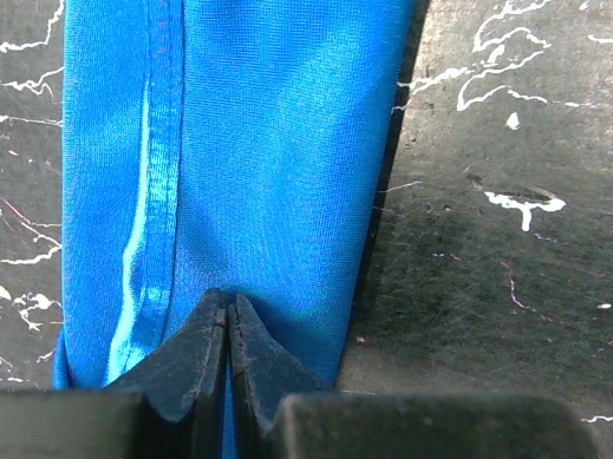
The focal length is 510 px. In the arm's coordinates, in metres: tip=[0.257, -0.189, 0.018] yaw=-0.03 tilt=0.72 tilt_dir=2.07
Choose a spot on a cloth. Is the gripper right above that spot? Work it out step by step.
Cloth: at (235, 46)
Where the gripper would land: (238, 291)
Gap right in the image ≈ 0.004 m
Gap up in the image ≈ 0.070 m
Image right, in the arm's axes = (cos(yaw), sin(yaw)) = (cos(-0.03), sin(-0.03)) = (1.000, -0.030)
Image up, in the arm's axes = (-sin(yaw), cos(yaw)) = (0.030, 1.000)
Move = gap right × image right + gap up × image up = 0.004 × (1.000, -0.030) + 0.070 × (0.030, 1.000) = (0.006, 0.070) m
Target = tip + move = (0.257, -0.189) + (0.006, 0.070) = (0.263, -0.119) m
Length of the move = √(0.006² + 0.070²) = 0.070 m
Lined up (within 0.02 m)? 0.070 ≥ 0.02, so no
